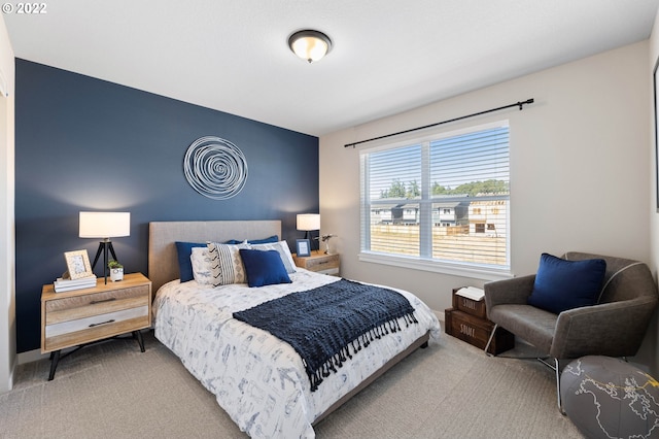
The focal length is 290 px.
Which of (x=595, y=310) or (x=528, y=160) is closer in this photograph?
(x=595, y=310)

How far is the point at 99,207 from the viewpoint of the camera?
9.14ft

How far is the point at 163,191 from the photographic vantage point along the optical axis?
3193 millimetres

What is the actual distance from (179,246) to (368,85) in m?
2.56

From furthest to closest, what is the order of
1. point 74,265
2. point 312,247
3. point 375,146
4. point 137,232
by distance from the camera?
point 312,247 > point 375,146 > point 137,232 > point 74,265

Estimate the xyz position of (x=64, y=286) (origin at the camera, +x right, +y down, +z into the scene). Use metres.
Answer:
(-2.12, 0.54, 2.30)

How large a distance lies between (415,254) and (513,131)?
1708mm

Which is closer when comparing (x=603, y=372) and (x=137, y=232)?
(x=603, y=372)

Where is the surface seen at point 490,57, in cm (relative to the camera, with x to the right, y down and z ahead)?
(134, -135, 239)

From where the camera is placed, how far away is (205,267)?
2854 millimetres

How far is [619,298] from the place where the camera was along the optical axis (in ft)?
6.79

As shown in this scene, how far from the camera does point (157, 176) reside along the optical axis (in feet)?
10.3

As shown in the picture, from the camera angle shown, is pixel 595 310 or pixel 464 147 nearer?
pixel 595 310

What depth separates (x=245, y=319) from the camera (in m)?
1.95

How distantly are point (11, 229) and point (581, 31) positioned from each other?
177 inches

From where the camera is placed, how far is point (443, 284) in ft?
10.9

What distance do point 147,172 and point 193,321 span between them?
1774 millimetres

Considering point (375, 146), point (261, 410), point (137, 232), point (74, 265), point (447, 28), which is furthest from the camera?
point (375, 146)

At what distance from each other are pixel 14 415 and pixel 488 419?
2.94 meters

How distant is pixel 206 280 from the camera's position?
2811 millimetres

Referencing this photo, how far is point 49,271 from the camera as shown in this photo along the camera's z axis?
2.53m

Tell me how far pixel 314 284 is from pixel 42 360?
242 cm

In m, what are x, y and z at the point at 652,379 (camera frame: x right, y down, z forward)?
(1.69, 0.84, 1.51)
